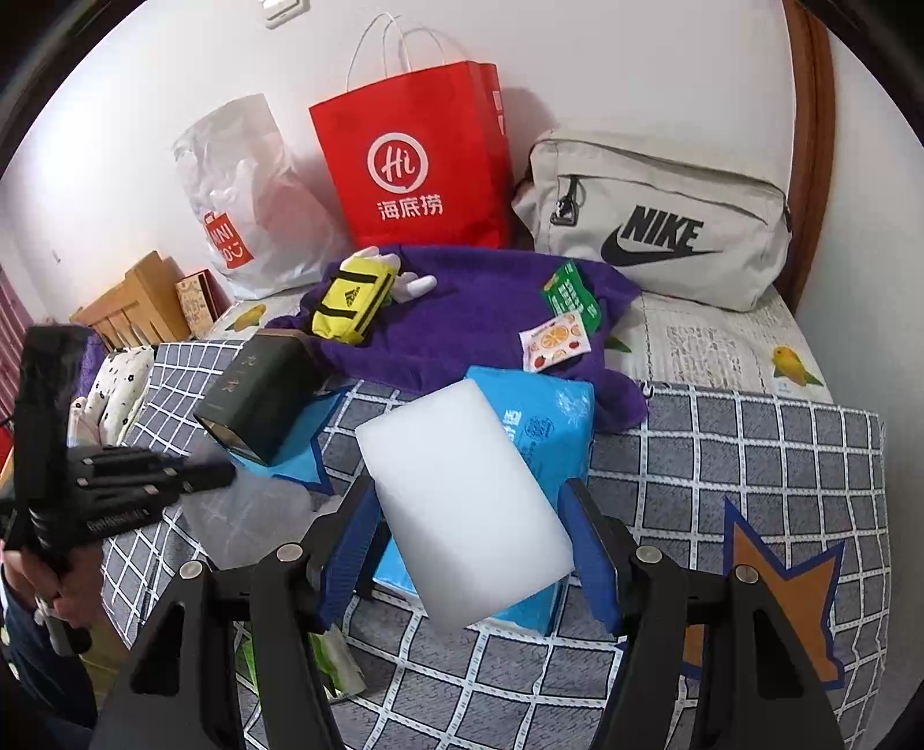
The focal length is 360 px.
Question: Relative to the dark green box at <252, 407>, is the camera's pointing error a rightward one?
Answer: Yes

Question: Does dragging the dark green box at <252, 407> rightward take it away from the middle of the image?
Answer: No

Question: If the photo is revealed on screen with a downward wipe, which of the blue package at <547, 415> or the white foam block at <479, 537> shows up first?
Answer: The blue package

